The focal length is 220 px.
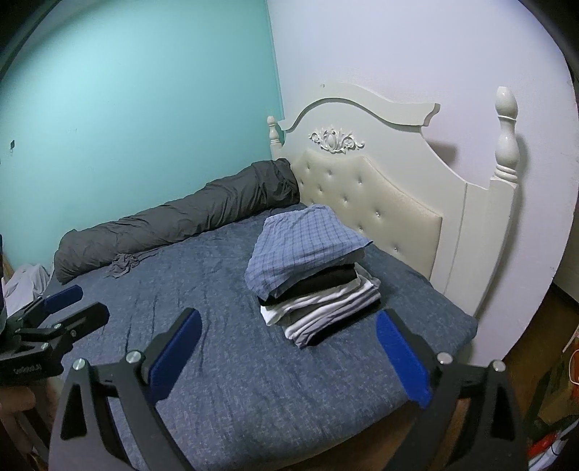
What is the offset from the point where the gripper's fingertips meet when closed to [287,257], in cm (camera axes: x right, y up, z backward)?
(-0.6, 2.2, -31.7)

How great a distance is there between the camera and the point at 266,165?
1252 millimetres

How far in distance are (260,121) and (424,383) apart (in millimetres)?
1600

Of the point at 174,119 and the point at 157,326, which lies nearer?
the point at 157,326

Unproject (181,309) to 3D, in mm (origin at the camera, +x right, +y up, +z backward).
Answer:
(-385, -212, -705)

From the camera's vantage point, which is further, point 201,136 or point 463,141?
point 201,136

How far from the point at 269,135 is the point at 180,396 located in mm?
1516

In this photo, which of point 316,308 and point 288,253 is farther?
point 316,308

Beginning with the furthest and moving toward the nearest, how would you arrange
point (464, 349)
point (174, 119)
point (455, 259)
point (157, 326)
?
1. point (174, 119)
2. point (157, 326)
3. point (455, 259)
4. point (464, 349)

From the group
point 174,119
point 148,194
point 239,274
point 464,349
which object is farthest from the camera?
point 148,194

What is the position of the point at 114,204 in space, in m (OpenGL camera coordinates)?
(-1.204, 0.314, -1.166)

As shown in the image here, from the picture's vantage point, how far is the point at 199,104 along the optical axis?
3.739 ft

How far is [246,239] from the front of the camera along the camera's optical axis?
3.549 ft

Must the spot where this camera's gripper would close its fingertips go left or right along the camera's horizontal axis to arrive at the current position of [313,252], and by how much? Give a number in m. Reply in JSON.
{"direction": "right", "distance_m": 0.046}

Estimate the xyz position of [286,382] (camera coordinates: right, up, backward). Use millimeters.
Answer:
(-8, -292, -432)

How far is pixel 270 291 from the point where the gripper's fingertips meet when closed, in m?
0.315

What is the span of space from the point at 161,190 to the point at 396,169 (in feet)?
4.536

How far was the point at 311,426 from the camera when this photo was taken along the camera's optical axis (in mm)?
328

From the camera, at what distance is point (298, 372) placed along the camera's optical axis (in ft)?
1.474

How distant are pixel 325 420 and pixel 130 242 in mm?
1282

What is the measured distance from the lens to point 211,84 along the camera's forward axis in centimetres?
110.5

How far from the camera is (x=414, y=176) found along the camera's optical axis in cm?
54.3

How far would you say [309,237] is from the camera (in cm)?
49.0

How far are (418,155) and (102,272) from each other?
1553 mm

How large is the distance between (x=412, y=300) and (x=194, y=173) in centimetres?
141.2

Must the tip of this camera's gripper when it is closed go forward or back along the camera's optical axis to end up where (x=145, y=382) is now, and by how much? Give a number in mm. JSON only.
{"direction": "back", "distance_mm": 67}

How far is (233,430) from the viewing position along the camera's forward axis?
0.332 meters
